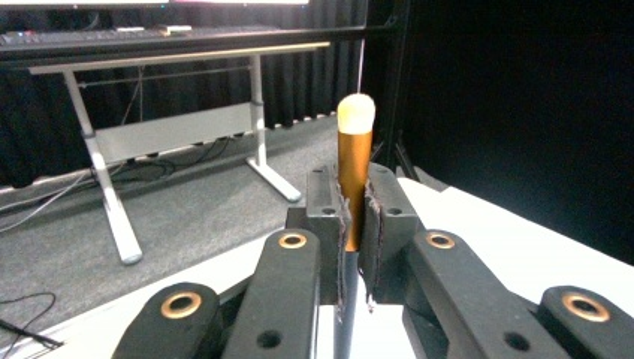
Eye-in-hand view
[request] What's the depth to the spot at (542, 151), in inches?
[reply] 39.8 in
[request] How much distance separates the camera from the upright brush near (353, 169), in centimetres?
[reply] 9.4 cm
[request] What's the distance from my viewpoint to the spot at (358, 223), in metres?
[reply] 0.099 m
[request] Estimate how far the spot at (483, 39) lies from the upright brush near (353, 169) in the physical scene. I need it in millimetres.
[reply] 1206 mm
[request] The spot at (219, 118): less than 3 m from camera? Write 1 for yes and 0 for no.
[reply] 1
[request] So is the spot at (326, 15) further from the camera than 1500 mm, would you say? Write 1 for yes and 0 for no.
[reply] 1
